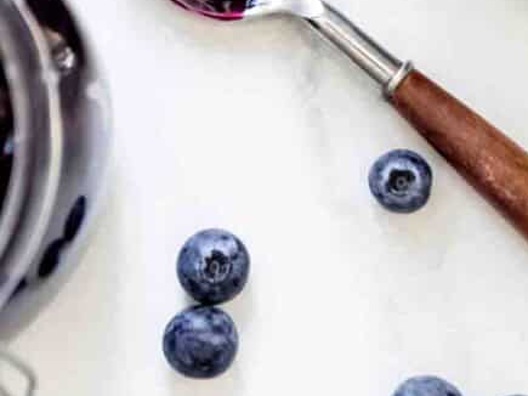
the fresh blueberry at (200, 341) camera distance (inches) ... 18.2
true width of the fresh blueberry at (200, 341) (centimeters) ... 1.5
